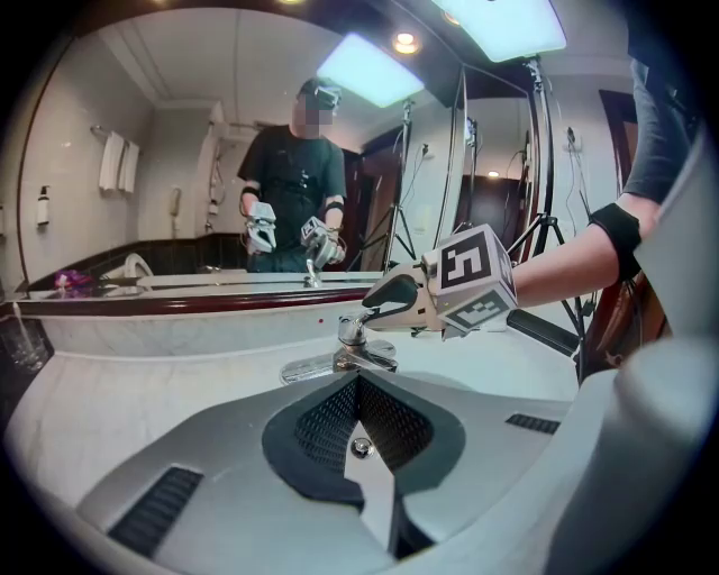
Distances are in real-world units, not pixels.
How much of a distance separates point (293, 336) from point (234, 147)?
222.4 centimetres

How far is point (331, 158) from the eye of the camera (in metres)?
0.79

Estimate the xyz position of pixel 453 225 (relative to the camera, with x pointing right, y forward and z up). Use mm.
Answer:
(521, 811, 326)

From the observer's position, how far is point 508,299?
0.410ft

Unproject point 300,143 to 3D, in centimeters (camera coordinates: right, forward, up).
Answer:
(-28.1, 67.6, 71.5)

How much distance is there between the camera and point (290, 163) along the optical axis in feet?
2.27

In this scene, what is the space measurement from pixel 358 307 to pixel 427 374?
232 mm

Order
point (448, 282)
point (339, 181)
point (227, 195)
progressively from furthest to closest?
point (227, 195), point (339, 181), point (448, 282)

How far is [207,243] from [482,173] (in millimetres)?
2403

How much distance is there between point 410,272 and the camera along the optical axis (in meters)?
0.24

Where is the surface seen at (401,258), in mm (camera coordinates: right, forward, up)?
(308, 1125, 183)

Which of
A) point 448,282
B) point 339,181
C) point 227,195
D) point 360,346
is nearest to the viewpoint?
point 448,282

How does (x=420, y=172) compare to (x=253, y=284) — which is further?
(x=420, y=172)

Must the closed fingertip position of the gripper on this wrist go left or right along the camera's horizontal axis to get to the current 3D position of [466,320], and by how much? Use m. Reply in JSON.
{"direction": "right", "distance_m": 0.106}

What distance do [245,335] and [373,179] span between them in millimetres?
1843

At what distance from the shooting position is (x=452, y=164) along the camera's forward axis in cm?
78.1

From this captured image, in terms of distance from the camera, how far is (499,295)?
123 millimetres

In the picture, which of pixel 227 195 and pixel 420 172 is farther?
pixel 227 195

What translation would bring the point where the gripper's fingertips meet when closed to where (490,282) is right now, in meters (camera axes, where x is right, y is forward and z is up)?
(0.100, 0.006, 0.056)

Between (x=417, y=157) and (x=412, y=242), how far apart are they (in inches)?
23.50

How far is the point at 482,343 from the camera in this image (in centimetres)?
47.7

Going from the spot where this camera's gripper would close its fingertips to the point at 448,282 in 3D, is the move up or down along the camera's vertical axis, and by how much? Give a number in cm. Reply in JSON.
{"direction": "up", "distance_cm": 5.6}

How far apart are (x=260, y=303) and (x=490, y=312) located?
35.3 centimetres

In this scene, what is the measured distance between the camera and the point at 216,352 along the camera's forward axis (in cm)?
27.1

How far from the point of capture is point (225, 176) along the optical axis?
1382 mm

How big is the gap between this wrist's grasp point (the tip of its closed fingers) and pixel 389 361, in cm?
15.9
